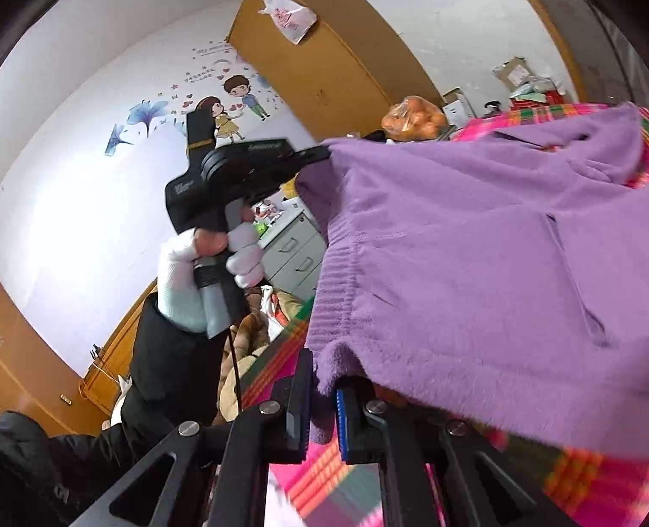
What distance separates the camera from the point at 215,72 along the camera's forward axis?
1440 mm

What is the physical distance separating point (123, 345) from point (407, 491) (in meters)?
1.744

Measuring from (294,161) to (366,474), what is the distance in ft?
0.920

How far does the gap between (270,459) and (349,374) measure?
4.2cm

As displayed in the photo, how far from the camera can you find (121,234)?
50.00 inches

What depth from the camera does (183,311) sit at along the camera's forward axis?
202 mm

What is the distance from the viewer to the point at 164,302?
196 millimetres

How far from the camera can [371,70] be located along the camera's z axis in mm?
1108

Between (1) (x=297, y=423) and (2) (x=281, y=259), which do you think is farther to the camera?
(2) (x=281, y=259)

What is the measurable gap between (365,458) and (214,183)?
20.6 cm

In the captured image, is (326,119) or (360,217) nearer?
(360,217)

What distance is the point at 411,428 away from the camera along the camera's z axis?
0.189 feet

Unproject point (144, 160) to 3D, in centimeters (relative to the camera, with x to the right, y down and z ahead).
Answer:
(-115.5, -70.1, 130.9)

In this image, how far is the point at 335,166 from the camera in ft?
0.900

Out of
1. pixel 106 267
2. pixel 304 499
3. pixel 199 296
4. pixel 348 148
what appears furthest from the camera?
pixel 106 267

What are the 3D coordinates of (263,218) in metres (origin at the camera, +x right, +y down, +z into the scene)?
(-0.365, -0.277, 1.536)

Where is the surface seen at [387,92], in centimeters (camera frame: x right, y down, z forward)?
(33.6, -93.3, 117.2)

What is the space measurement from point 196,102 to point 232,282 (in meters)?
1.862

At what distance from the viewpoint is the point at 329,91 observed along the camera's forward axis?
136.5 centimetres

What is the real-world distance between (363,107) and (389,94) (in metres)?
0.184

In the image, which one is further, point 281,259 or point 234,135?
point 234,135

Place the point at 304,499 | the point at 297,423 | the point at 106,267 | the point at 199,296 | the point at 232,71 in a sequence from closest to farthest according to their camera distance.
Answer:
the point at 297,423
the point at 304,499
the point at 199,296
the point at 106,267
the point at 232,71

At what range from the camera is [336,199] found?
0.265 meters
